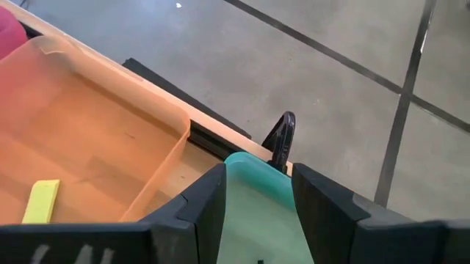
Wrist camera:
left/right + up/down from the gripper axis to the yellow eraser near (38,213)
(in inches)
left 8.1 in / down 3.8 in

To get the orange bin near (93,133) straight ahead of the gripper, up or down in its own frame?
down

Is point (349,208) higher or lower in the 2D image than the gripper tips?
lower

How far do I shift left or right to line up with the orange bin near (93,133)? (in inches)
left 7.1 in

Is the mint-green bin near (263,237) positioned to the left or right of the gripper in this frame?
right

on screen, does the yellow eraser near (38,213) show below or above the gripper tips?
below

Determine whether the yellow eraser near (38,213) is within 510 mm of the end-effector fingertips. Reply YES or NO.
YES

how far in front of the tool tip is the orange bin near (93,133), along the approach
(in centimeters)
around 16.1 cm

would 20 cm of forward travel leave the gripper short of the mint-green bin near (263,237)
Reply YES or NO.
NO

